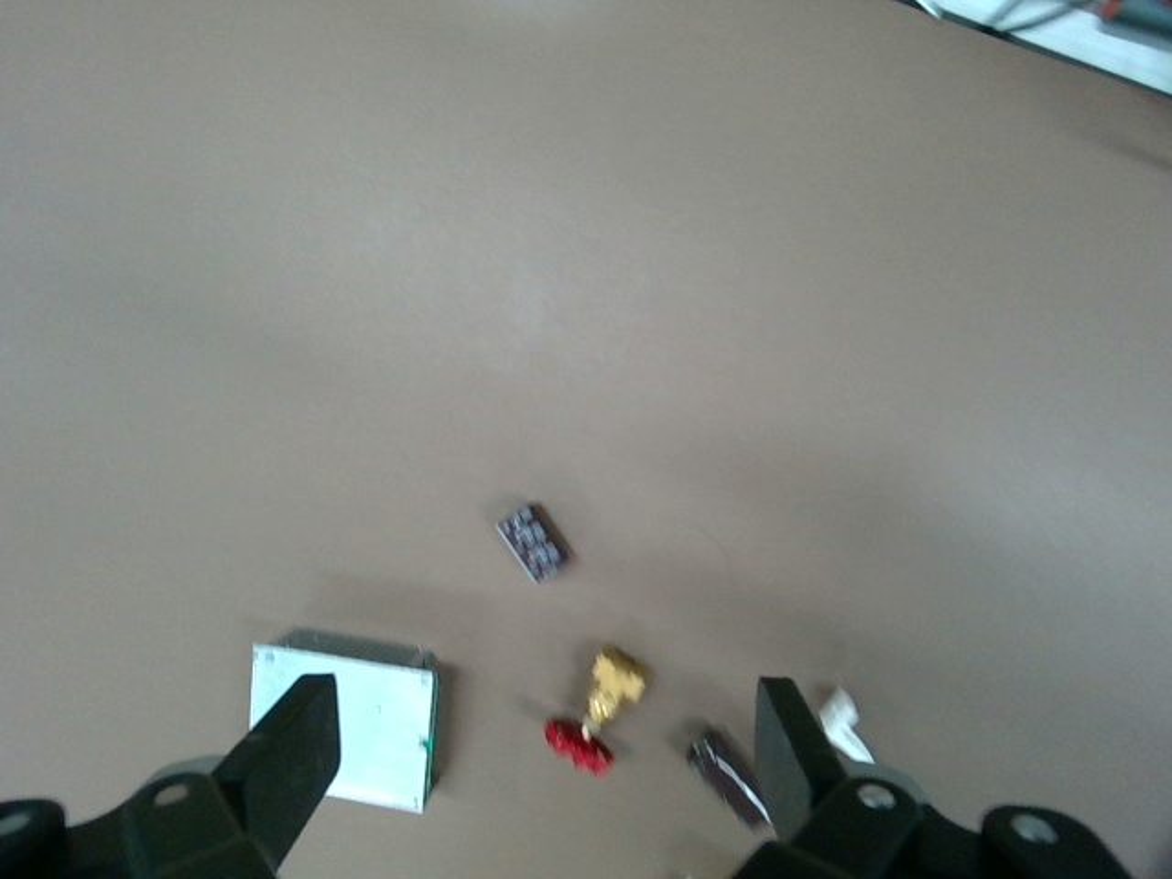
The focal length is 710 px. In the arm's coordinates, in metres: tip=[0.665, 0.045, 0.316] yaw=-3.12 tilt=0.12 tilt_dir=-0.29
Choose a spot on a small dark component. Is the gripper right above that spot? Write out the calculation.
Small dark component: at (531, 535)
Where the gripper would land: (631, 514)
Offset right in the picture ≈ -0.064 m
Offset up in the picture ≈ -0.011 m
Picture right, in the arm's axes = (cos(yaw), sin(yaw)) = (cos(-3.12), sin(-3.12)) = (-1.000, -0.022)
Picture up, in the arm's axes = (-sin(yaw), cos(yaw)) = (0.022, -1.000)
Move = offset right · picture right + offset up · picture up = -0.064 · (-1.000, -0.022) + (-0.011) · (0.022, -1.000) = (0.064, 0.012) m
Target = tip + move = (0.665, 0.045) + (0.064, 0.012) = (0.729, 0.057) m
Length of the move = √(0.064² + 0.012²) = 0.065 m
Lined up (within 0.02 m)? 0.065 ≥ 0.02, so no
